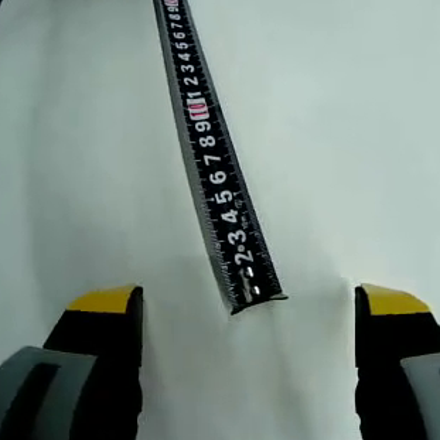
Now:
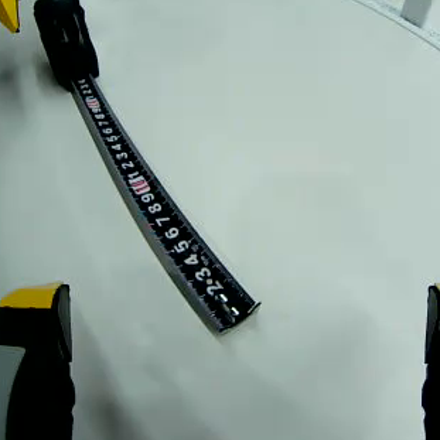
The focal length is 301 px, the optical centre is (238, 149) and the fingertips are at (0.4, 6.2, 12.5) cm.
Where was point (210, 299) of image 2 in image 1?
[234, 270]
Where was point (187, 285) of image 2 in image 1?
[215, 243]
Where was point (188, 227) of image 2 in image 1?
[239, 176]
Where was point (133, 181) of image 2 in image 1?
[192, 102]
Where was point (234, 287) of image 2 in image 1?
[265, 265]
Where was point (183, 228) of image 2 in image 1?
[232, 176]
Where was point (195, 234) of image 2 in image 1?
[244, 187]
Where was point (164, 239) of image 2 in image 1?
[207, 183]
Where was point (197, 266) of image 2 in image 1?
[233, 226]
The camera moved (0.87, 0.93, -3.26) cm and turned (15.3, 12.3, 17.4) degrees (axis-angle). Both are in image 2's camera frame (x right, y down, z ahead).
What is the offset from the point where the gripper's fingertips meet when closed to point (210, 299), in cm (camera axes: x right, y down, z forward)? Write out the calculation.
Match in image 1: (234, 270)
Lens distortion: too large to triangulate
Depth by eye ≈ 13.8 cm
Right of the camera ≈ -1.4 cm
Down from the camera ≈ 7.6 cm
Offset = (right, down, depth) − fingertips = (-1.4, 7.6, 13.8) − (0.4, 6.2, 12.5) = (-1.8, 1.4, 1.3) cm
Would the fingertips close on that exact spot? maybe
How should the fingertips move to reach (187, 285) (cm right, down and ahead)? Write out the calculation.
Match in image 1: (215, 243)
Lens distortion: too large to triangulate
Depth by eye ≈ 14.5 cm
Right of the camera ≈ -2.7 cm
Down from the camera ≈ 7.1 cm
Offset = (right, down, depth) − fingertips = (-2.7, 7.1, 14.5) − (0.4, 6.2, 12.5) = (-3.1, 0.9, 2.0) cm
Would the fingertips close on that exact spot? no
